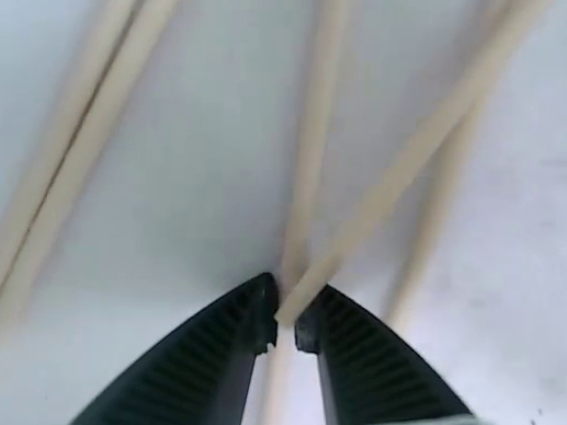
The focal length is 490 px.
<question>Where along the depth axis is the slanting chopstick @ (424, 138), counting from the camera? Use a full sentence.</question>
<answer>The distance between the camera and the slanting chopstick @ (424, 138) comes out to 0.110m.</answer>
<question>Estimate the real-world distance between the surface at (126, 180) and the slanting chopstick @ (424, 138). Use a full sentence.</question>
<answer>The 3D distance between the surface at (126, 180) and the slanting chopstick @ (424, 138) comes to 0.067m.</answer>
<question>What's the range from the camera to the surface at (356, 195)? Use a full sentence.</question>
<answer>The distance between the camera and the surface at (356, 195) comes out to 0.114m.</answer>
